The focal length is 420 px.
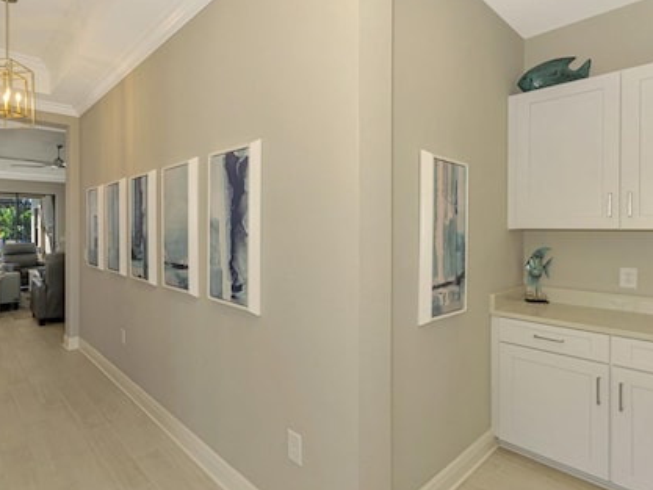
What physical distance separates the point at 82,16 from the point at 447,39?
2528 mm

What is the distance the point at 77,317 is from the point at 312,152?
3948 mm

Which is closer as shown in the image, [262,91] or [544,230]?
[262,91]

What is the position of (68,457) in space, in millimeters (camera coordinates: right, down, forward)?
(-1549, 1268, 2389)

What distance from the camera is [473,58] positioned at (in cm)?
248

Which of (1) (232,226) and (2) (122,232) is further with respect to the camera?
(2) (122,232)

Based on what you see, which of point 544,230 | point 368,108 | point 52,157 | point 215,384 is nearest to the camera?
point 368,108

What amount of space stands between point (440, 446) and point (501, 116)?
6.54 feet

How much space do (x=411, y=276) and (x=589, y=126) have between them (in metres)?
1.56

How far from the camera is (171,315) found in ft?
8.87

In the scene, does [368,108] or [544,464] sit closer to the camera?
[368,108]

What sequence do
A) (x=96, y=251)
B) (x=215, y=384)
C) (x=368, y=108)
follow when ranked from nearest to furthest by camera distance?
(x=368, y=108) → (x=215, y=384) → (x=96, y=251)

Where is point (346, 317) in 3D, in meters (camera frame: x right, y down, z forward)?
(0.06, 0.27, 1.64)

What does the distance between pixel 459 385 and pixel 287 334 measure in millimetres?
1116

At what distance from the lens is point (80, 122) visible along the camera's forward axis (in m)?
4.24

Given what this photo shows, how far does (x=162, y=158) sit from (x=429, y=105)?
1.74 meters

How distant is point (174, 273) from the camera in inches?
102

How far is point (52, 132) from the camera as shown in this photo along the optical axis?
5.63 m

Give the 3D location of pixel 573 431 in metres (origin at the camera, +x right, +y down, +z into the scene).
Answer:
(1.30, 0.99, 2.52)

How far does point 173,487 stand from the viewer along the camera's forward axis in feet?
7.26

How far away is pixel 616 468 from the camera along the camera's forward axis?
240 cm

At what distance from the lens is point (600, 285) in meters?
2.92

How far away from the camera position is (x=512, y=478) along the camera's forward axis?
252 centimetres
